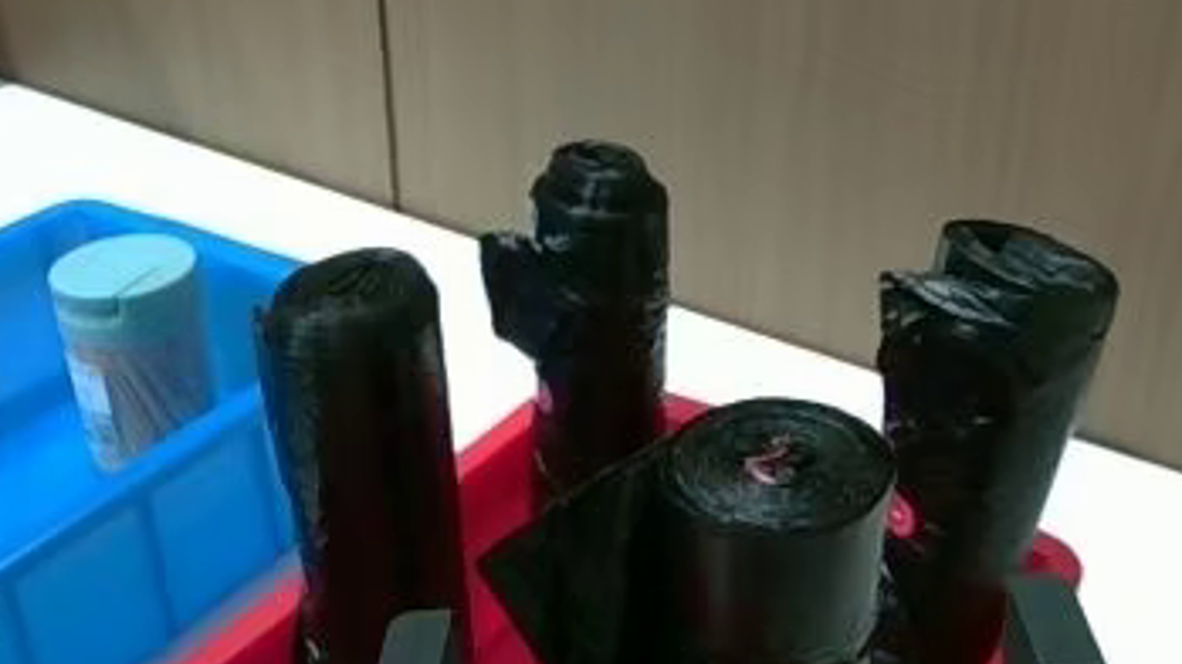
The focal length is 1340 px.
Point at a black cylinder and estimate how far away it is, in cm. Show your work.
Location: (584, 282)
Endpoints: (496, 325), (662, 325)
Apparent size = 662 - 496 = 166 px
Actual size ≈ 4.8 cm
Distance = focal length * actual size / apparent size = 1340 * 4.8 / 166 = 38.7 cm
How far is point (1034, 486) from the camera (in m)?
0.333
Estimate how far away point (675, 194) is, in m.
0.616
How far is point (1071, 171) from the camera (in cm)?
50.9
